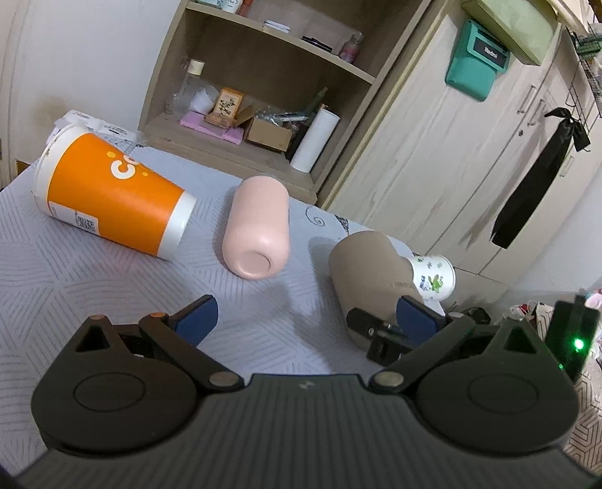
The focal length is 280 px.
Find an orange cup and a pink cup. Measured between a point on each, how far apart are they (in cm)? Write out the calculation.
Orange cup: pixel (113, 195), depth ≈ 16.9 cm
Pink cup: pixel (257, 230), depth ≈ 22.9 cm
Difference in the image plane ≈ 10.3 cm
Depth difference = 22.9 − 16.9 = 6.0 cm
Total distance = √(difference in the image plane² + depth difference²) = √(10.3² + 6.0²) = 11.9 cm
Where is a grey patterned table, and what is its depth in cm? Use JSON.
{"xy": [76, 286], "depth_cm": 15.4}
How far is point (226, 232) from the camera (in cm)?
23.9
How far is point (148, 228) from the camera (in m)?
0.185
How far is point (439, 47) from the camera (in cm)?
45.8
